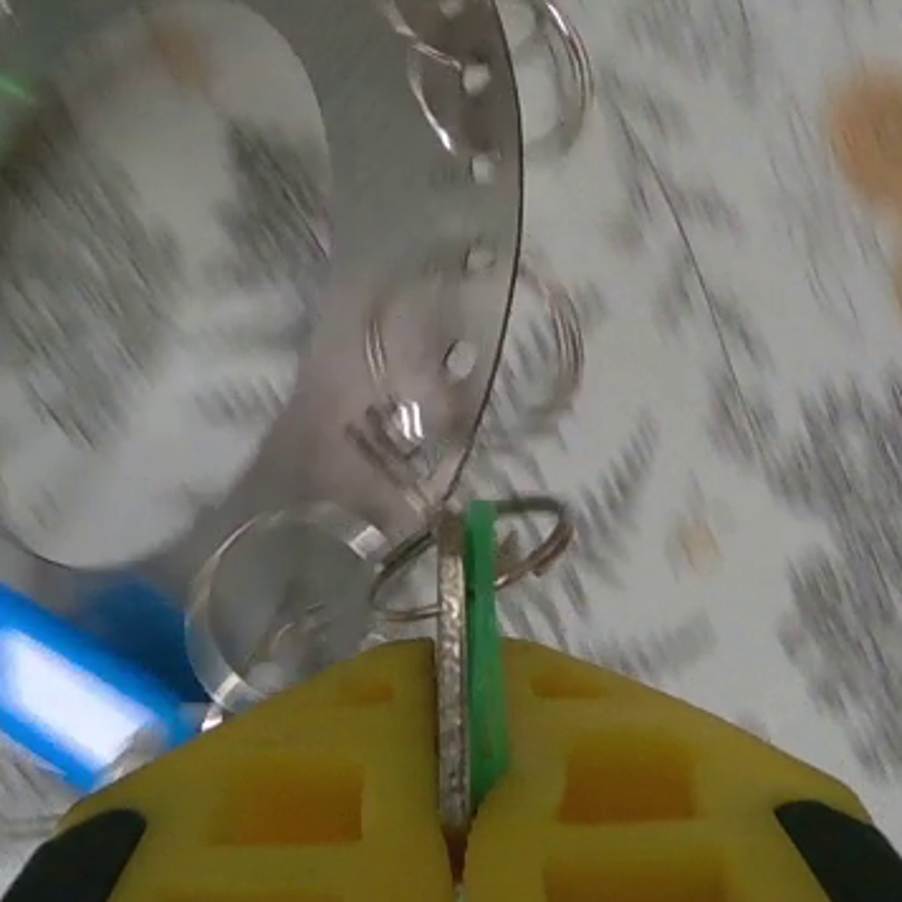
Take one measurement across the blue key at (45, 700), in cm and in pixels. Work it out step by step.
True size ≈ 1.8 cm
Endpoints: (12, 745), (92, 640)
Apparent size = √((92 − 12)² + (745 − 640)²) = 132 px
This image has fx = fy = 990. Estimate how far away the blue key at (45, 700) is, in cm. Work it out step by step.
Depth = focal length × true size ÷ apparent size = 990 × 1.8 ÷ 132 = 13.5 cm
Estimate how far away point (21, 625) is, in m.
0.128
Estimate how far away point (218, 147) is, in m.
0.210
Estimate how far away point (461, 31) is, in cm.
14.3
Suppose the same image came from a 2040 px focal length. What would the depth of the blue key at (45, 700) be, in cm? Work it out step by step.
Depth = focal length × true size ÷ apparent size = 2040 × 1.8 ÷ 132 = 27.8 cm
